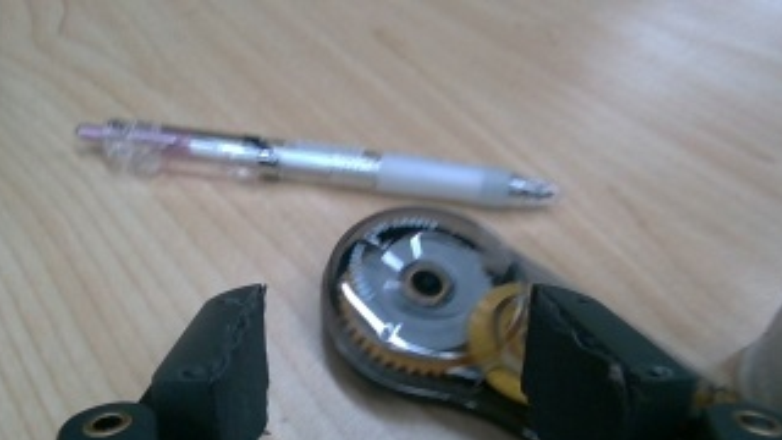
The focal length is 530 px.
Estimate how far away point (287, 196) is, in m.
0.16
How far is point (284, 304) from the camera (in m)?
0.14
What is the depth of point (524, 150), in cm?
17.7
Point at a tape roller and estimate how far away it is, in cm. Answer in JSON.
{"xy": [423, 321], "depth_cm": 12.3}
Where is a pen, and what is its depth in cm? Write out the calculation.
Position in the image: (314, 157)
Edges: (82, 140), (556, 196)
Apparent span = sqrt((556 - 82)**2 + (196 - 140)**2) = 477 px
Physical span ~ 14.6 cm
Depth = focal length * physical span / apparent span = 530 * 14.6 / 477 = 16.2 cm
